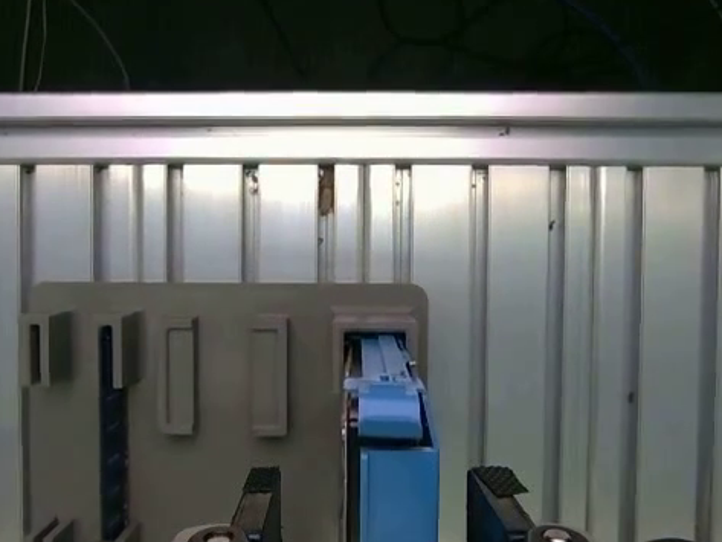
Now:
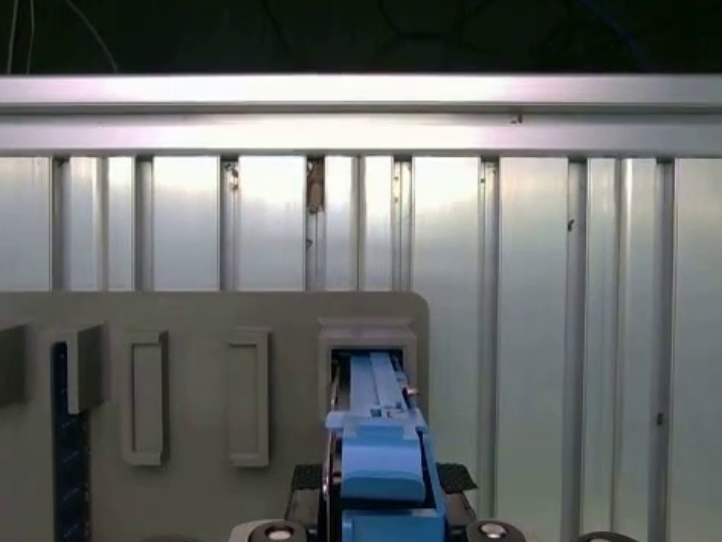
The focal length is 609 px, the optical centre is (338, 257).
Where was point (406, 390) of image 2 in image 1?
[409, 362]
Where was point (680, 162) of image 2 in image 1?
[647, 170]
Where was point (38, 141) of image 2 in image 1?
[81, 150]
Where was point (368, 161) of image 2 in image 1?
[373, 168]
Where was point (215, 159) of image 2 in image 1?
[238, 167]
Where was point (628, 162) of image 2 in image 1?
[602, 170]
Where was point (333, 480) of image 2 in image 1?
[350, 424]
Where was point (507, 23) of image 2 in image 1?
[504, 30]
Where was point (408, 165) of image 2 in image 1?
[408, 172]
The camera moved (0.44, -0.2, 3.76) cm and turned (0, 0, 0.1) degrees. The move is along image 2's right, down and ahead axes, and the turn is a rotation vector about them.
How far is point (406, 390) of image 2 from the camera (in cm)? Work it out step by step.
Match in image 1: (409, 362)
Lens distortion: small
With the camera's turn undone = (409, 362) rotated by (0, 0, -0.1) degrees = (409, 362)
Disparity in y = 362 - 390 = -28 px
Pixels from centre = 362 - 257 = 105 px
Depth = (focal length * move down - pixels from centre * move ahead) / disparity = (609 * (-0.2) - 105 * 3.76) / (-28) = (-121.8 - 394.8) / (-28) = -516.6 / (-28) = 18.4 cm
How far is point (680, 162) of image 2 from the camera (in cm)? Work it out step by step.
Match in image 1: (647, 170)
Lens distortion: small
With the camera's turn undone = (647, 170) rotated by (0, 0, -0.1) degrees = (647, 169)
Disparity in x = 647 - 680 = -33 px
Pixels from centre = 647 - 338 = 309 px
Depth = (focal length * move right - pixels from centre * move ahead) / disparity = (609 * 0.44 - 309 * 3.76) / (-33) = (267.96 - 1161.84) / (-33) = -893.88 / (-33) = 27.1 cm
